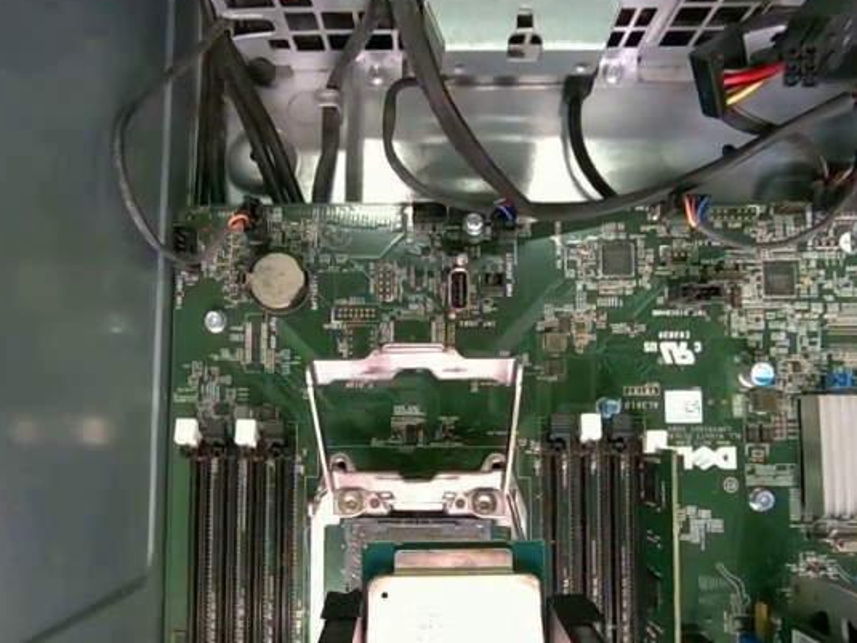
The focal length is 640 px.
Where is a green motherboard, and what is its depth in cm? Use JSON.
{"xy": [649, 327], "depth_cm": 22.8}
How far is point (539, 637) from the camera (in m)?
0.14
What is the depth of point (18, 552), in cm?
15.1
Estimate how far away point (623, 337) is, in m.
0.23
